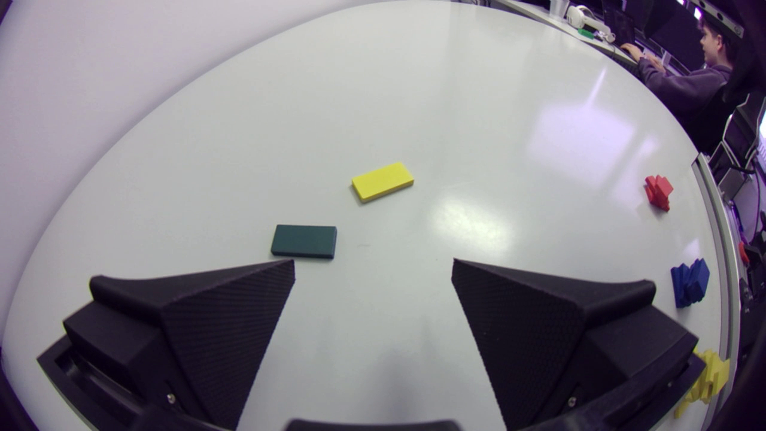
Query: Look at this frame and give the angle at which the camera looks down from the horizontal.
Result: Roughly 56°
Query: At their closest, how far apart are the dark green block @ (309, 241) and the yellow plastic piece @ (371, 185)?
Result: Roughly 29 millimetres
